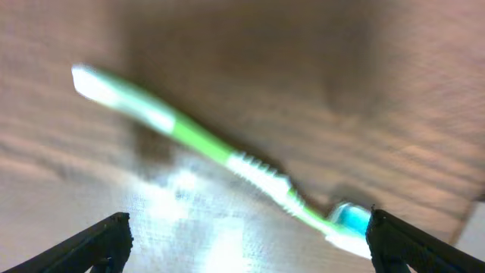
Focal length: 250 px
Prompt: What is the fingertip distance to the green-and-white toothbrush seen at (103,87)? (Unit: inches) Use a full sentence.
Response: The green-and-white toothbrush seen at (103,87) lies roughly 3in from the fingertips.

